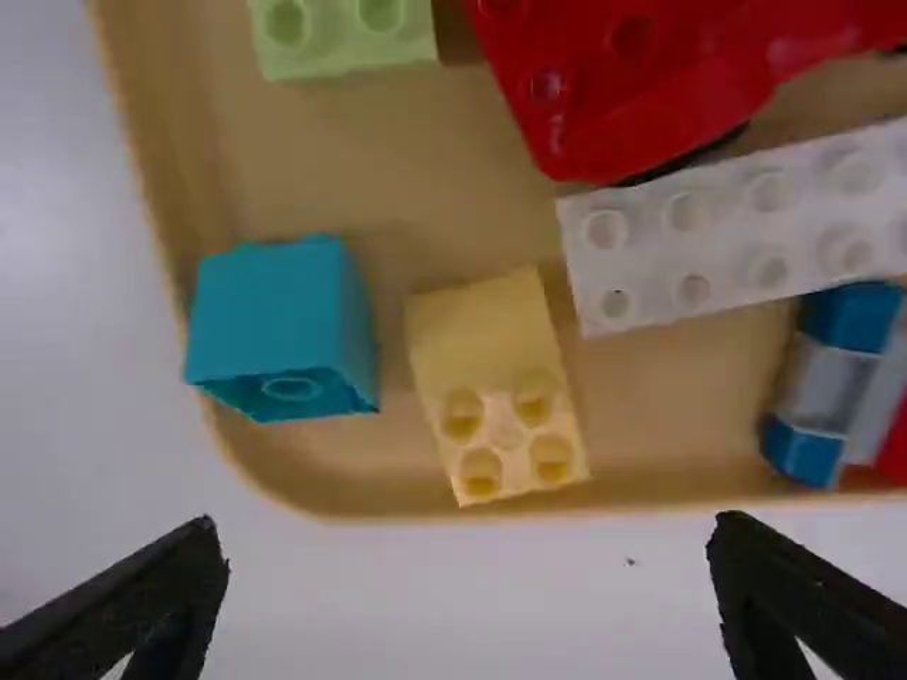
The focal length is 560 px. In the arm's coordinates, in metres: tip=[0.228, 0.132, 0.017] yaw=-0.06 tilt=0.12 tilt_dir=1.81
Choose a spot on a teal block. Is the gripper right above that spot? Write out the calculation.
Teal block: pixel (277, 316)
Going straight down, the gripper lands at: (473, 446)
Gap right in the image ≈ -0.041 m
Gap up in the image ≈ 0.033 m
Image right, in the arm's axes = (cos(yaw), sin(yaw)) = (cos(-0.06), sin(-0.06)) = (0.998, -0.060)
Image up, in the arm's axes = (-sin(yaw), cos(yaw)) = (0.060, 0.998)
Move = gap right × image right + gap up × image up = -0.041 × (0.998, -0.060) + 0.033 × (0.060, 0.998) = (-0.039, 0.035) m
Goal = tip + move = (0.228, 0.132) + (-0.039, 0.035) = (0.189, 0.167) m
Distance to move = √((-0.039)² + 0.035²) = 0.052 m
Lined up (within 0.02 m)? 0.052 ≥ 0.02, so no
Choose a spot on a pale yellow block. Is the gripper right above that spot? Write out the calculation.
Pale yellow block: pixel (503, 384)
Going straight down, the gripper lands at: (473, 446)
Gap right in the image ≈ 0.007 m
Gap up in the image ≈ 0.016 m
Image right, in the arm's axes = (cos(yaw), sin(yaw)) = (cos(-0.06), sin(-0.06)) = (0.998, -0.060)
Image up, in the arm's axes = (-sin(yaw), cos(yaw)) = (0.060, 0.998)
Move = gap right × image right + gap up × image up = 0.007 × (0.998, -0.060) + 0.016 × (0.060, 0.998) = (0.008, 0.016) m
Goal = tip + move = (0.228, 0.132) + (0.008, 0.016) = (0.236, 0.148) m
Distance to move = √(0.008² + 0.016²) = 0.018 m
Lined up (within 0.02 m)? 0.018 < 0.02, so yes
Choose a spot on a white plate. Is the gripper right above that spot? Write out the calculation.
White plate: pixel (730, 228)
Going straight down, the gripper lands at: (473, 446)
Gap right in the image ≈ 0.051 m
Gap up in the image ≈ 0.050 m
Image right, in the arm's axes = (cos(yaw), sin(yaw)) = (cos(-0.06), sin(-0.06)) = (0.998, -0.060)
Image up, in the arm's axes = (-sin(yaw), cos(yaw)) = (0.060, 0.998)
Move = gap right × image right + gap up × image up = 0.051 × (0.998, -0.060) + 0.050 × (0.060, 0.998) = (0.054, 0.047) m
Goal = tip + move = (0.228, 0.132) + (0.054, 0.047) = (0.282, 0.179) m
Distance to move = √(0.054² + 0.047²) = 0.072 m
Lined up (within 0.02 m)? 0.072 ≥ 0.02, so no
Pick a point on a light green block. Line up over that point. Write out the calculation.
Light green block: pixel (342, 29)
Going straight down, the gripper lands at: (473, 446)
Gap right in the image ≈ -0.022 m
Gap up in the image ≈ 0.085 m
Image right, in the arm's axes = (cos(yaw), sin(yaw)) = (cos(-0.06), sin(-0.06)) = (0.998, -0.060)
Image up, in the arm's axes = (-sin(yaw), cos(yaw)) = (0.060, 0.998)
Move = gap right × image right + gap up × image up = -0.022 × (0.998, -0.060) + 0.085 × (0.060, 0.998) = (-0.017, 0.086) m
Goal = tip + move = (0.228, 0.132) + (-0.017, 0.086) = (0.211, 0.218) m
Distance to move = √((-0.017)² + 0.086²) = 0.088 m
Lined up before the move (within 0.02 m)? 0.088 ≥ 0.02, so no
